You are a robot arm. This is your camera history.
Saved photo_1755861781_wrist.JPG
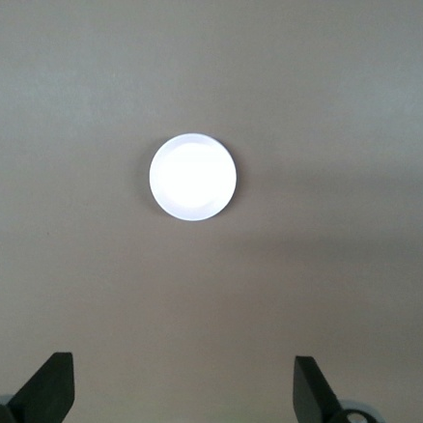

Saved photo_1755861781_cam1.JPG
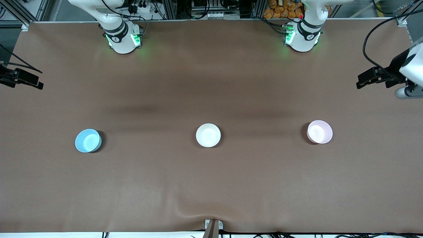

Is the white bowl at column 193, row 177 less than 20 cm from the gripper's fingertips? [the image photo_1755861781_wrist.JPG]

No

